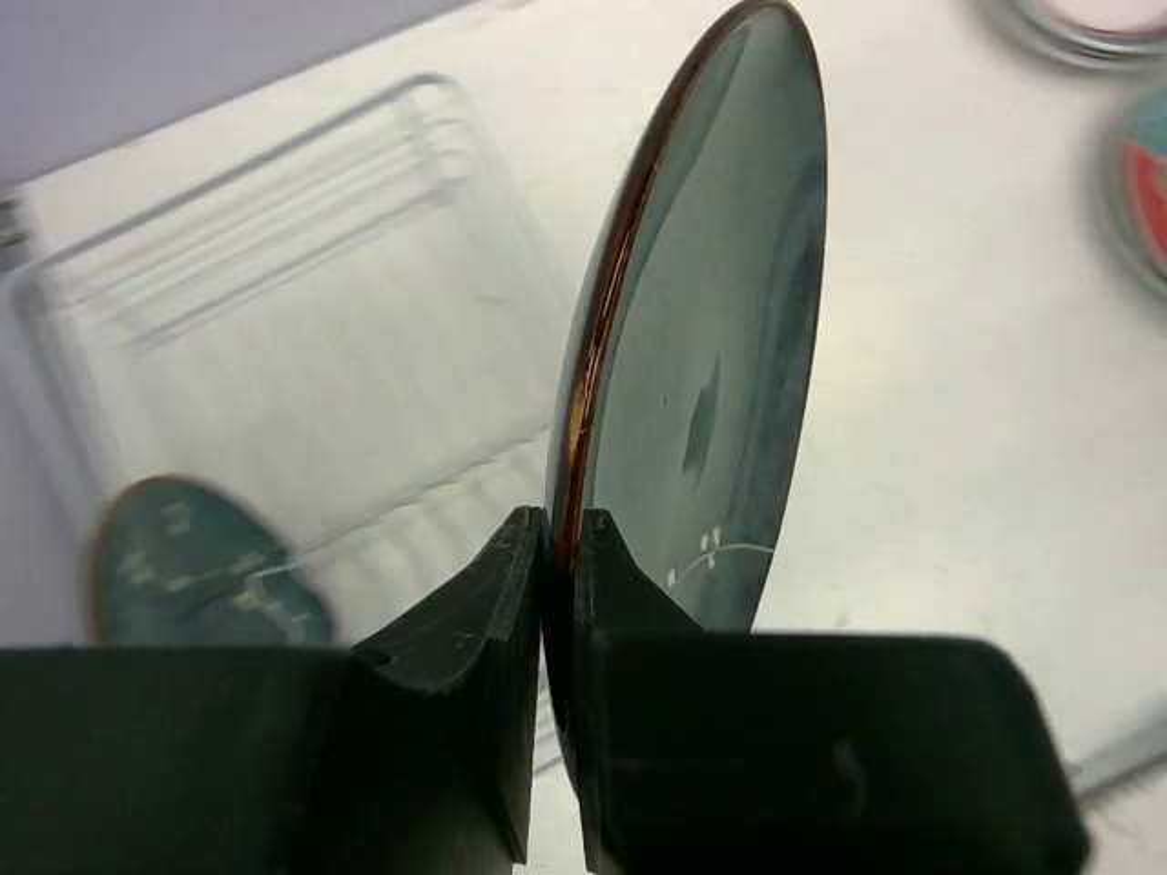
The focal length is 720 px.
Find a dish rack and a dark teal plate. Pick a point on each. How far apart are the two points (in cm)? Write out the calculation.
Dish rack: at (321, 336), depth ~ 52.9 cm
Dark teal plate: at (188, 569), depth ~ 34.7 cm
Gap in the image plane ~ 14.3 cm
Depth gap = 52.9 - 34.7 = 18.2 cm
Total distance = sqrt(gap in the image plane**2 + depth gap**2) = sqrt(14.3**2 + 18.2**2) = 23.1 cm
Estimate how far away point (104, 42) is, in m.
0.477
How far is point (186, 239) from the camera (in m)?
0.541
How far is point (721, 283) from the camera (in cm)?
19.8
